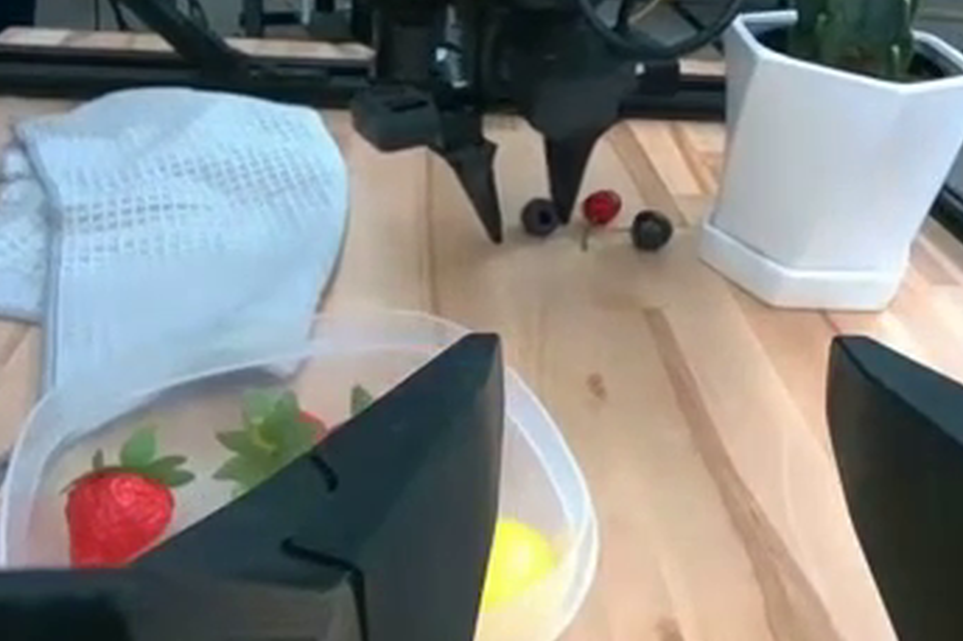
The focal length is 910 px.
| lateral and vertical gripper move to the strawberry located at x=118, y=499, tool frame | left: 16.3 cm / down: 12.9 cm |
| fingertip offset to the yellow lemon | left: 3.2 cm / down: 12.3 cm / forward: 10.8 cm |
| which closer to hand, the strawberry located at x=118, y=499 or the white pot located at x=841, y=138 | the strawberry |
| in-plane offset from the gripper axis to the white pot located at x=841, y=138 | right: 10.5 cm / down: 6.5 cm |
